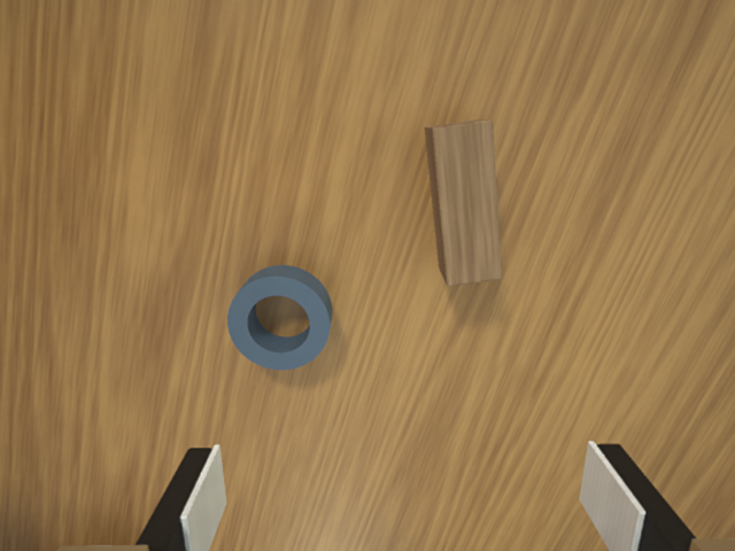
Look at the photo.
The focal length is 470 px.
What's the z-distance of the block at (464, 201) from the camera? 20.7 centimeters from the camera.
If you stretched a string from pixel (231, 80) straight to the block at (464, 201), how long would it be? Close to 12.3 centimeters.
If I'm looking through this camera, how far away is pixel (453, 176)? Around 20.4 centimeters.
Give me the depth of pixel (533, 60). It's roughly 21.7 centimeters from the lens.
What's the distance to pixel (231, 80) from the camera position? Estimated at 22.0 centimeters.
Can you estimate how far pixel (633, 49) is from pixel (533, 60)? Somewhere around 4.6 centimeters.
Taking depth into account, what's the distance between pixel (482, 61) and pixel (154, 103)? My estimate is 15.6 centimeters.
